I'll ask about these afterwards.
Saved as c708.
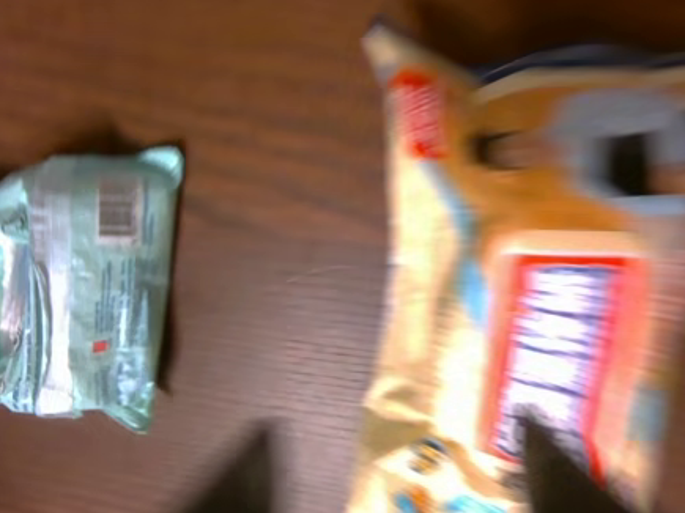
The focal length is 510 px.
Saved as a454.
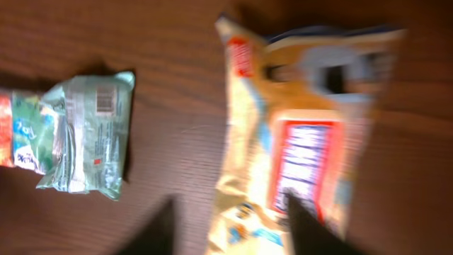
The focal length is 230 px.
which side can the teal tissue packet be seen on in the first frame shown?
Left.

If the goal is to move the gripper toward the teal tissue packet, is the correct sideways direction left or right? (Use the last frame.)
Left.

